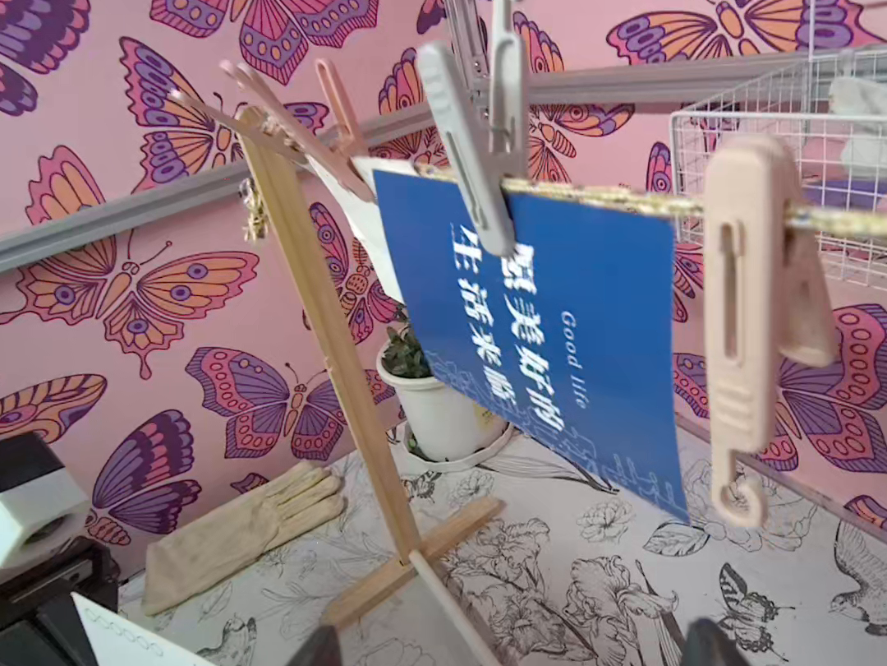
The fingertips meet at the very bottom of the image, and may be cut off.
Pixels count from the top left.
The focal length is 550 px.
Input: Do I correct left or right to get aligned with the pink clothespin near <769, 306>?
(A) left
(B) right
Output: (B)
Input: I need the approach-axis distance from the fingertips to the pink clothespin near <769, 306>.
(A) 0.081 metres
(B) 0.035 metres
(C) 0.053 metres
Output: (B)
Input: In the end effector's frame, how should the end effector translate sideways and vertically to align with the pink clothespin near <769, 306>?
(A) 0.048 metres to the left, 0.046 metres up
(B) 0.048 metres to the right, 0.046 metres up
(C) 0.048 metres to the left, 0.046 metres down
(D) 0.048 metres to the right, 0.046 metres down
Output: (B)
